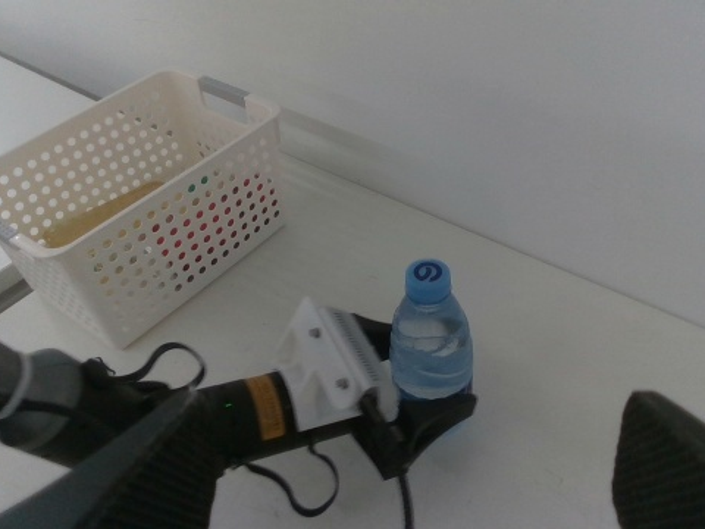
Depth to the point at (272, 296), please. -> 67 cm
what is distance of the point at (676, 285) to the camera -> 59 cm
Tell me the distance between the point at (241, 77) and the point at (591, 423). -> 56 cm
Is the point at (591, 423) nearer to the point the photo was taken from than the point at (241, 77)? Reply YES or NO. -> YES
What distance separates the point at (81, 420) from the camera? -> 35 cm
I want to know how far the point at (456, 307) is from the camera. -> 45 cm
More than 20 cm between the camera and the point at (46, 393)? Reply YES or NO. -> YES
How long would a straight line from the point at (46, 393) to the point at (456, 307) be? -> 26 cm
